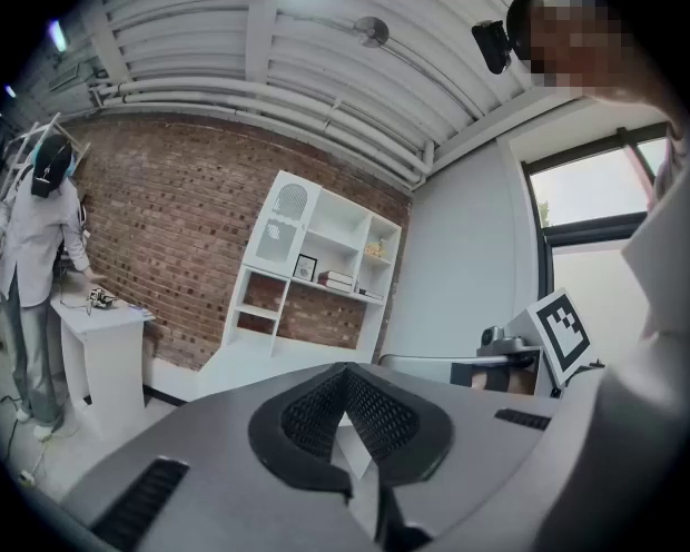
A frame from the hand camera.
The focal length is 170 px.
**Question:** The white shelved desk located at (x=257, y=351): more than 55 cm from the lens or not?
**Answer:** yes

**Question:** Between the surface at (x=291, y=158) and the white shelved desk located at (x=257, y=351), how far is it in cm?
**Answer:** 156.6 cm

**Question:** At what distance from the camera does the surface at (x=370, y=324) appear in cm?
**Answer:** 131.6 cm

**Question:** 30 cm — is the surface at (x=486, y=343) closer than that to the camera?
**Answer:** yes

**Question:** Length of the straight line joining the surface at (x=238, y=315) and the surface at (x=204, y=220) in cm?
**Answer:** 77.0 cm

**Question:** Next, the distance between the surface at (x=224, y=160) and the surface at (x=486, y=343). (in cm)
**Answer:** 181.7 cm

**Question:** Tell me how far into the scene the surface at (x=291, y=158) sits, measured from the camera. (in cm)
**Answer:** 129.4 cm

